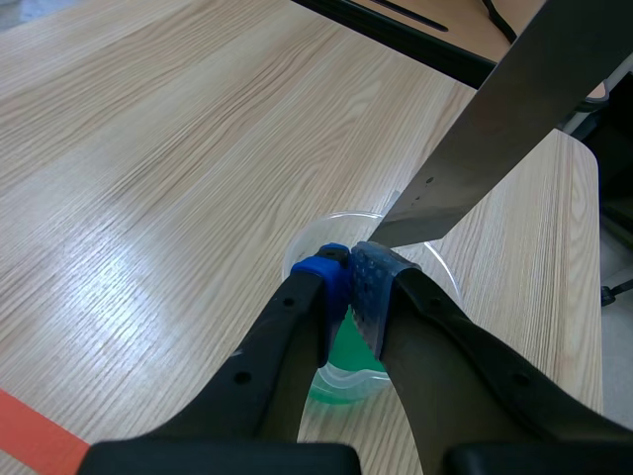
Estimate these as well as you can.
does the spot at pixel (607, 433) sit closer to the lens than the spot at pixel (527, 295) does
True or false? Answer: True.
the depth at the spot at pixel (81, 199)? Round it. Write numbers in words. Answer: Twenty-nine centimetres.
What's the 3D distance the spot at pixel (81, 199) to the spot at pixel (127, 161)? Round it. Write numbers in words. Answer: Five centimetres.
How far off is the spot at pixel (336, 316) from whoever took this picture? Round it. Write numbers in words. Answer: Twelve centimetres.
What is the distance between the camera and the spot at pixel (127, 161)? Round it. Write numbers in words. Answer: Thirty-two centimetres.
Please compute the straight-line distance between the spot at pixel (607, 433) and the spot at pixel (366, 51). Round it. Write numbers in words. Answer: Fifty-three centimetres.
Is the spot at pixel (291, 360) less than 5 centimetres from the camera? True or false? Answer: False.
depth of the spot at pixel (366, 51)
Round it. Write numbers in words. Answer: Fifty centimetres.
